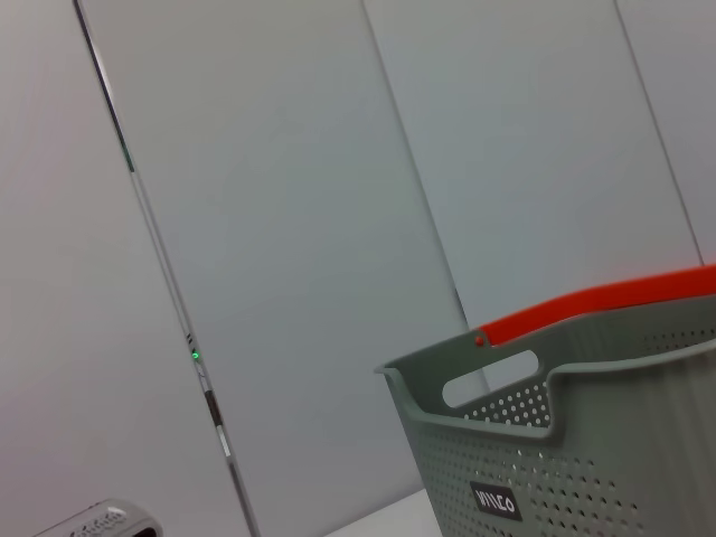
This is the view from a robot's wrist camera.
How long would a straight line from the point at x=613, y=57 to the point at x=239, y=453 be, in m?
0.600 m
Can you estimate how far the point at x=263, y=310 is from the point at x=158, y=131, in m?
0.256 m
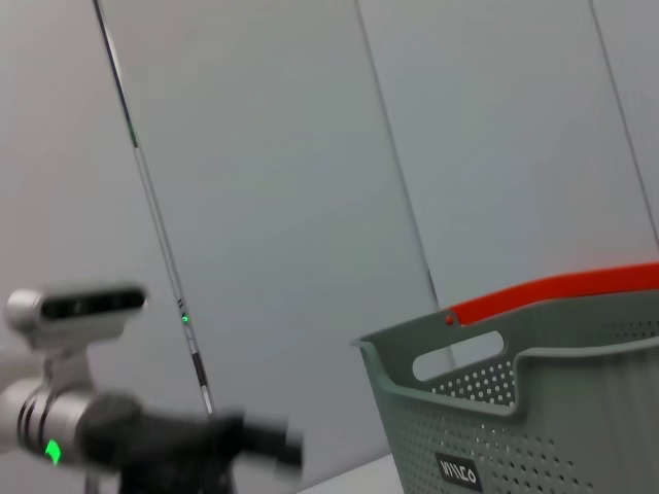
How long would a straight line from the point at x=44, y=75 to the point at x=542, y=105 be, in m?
0.606 m
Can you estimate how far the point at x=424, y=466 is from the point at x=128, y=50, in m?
0.645 m
